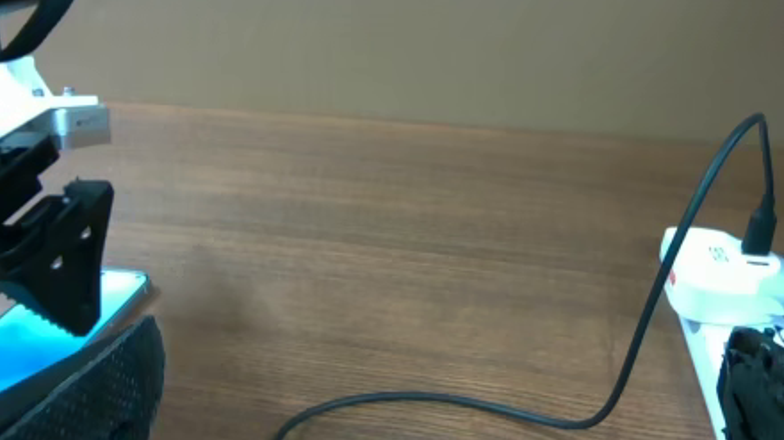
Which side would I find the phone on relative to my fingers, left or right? Left.
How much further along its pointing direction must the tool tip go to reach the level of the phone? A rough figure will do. 178 millimetres.
